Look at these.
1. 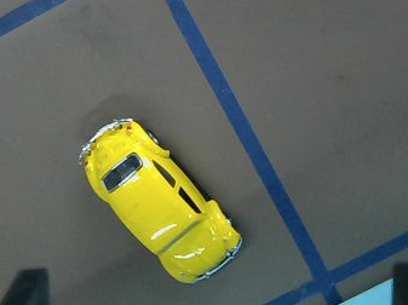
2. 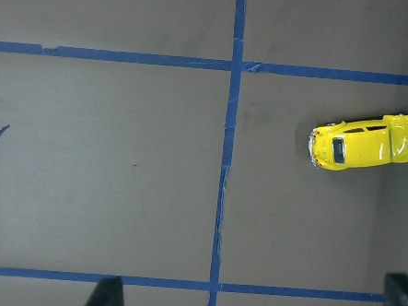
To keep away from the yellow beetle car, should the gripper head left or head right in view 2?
left
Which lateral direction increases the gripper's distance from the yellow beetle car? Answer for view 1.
right
